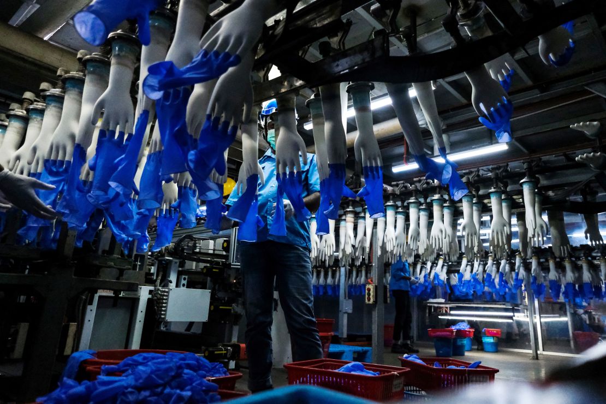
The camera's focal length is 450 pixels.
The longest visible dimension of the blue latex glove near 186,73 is 0.2 m.
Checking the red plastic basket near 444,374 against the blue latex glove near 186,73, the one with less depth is the blue latex glove.
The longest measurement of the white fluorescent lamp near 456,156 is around 1.3 m.
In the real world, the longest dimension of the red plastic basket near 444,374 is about 0.5 m.
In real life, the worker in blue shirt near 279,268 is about 1.5 m long.
